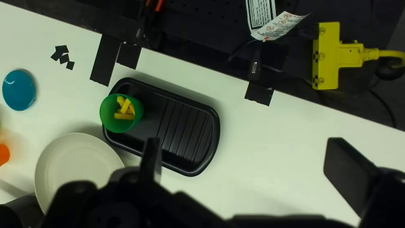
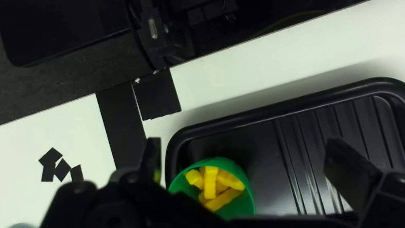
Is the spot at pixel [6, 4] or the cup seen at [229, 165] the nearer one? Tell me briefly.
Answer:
Closer: the cup seen at [229, 165]
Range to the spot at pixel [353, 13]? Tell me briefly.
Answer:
About 29.0 cm from the camera.
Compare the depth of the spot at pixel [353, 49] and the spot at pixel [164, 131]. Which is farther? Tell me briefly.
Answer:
The spot at pixel [164, 131] is farther.
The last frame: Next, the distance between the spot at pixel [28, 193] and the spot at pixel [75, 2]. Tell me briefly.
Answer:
Best guess: 26.4 cm.
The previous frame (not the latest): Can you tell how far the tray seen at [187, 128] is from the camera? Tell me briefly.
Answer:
63.7 cm.
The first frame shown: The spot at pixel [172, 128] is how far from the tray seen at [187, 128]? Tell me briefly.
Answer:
Roughly 3.5 cm in a straight line.
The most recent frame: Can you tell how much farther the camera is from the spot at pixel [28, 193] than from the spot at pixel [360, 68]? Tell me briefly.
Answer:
About 10.8 cm.
